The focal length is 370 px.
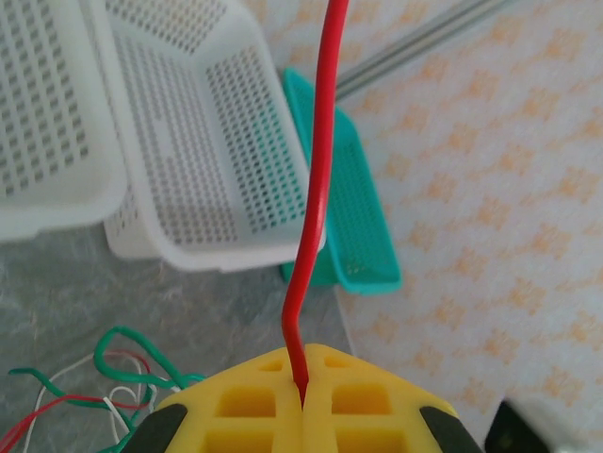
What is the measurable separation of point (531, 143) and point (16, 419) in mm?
716

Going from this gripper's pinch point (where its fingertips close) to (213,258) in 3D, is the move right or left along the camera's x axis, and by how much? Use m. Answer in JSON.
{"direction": "left", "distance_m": 0.065}

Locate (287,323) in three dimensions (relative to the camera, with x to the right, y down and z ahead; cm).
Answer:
(-0.2, 1.8, 6.9)

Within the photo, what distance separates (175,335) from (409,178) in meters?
0.512

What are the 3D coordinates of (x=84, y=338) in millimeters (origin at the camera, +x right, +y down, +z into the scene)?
(-167, 87, 288)

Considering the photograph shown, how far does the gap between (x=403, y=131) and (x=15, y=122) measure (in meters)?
0.609

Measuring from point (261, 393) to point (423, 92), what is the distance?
28.38 inches

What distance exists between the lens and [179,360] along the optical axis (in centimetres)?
35.1

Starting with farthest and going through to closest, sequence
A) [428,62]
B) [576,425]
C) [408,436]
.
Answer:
[428,62], [576,425], [408,436]

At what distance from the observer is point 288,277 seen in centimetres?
53.9

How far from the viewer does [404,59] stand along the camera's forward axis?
69.2 cm

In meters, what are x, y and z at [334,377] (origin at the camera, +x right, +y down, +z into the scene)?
(0.007, 0.030, 0.074)

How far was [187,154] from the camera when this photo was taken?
45.1 centimetres

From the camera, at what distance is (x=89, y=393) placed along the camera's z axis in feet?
0.912

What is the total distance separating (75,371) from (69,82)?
0.685ft

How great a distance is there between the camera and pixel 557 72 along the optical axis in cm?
58.2

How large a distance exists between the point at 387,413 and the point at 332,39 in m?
0.065

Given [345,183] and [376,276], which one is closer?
[376,276]

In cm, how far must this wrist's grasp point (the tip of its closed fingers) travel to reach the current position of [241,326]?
36.0

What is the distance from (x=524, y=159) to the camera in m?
0.602

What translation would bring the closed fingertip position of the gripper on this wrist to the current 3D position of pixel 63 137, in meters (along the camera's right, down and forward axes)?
(-0.163, -0.097, 0.161)

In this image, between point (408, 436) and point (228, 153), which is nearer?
point (408, 436)

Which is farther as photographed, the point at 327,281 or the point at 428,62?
the point at 428,62

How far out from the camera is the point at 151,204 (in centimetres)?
25.3

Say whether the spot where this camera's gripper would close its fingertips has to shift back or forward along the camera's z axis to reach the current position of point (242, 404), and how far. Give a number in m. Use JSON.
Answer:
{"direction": "back", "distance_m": 0.021}

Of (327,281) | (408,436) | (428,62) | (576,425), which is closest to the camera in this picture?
(408,436)

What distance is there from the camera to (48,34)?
25.8cm
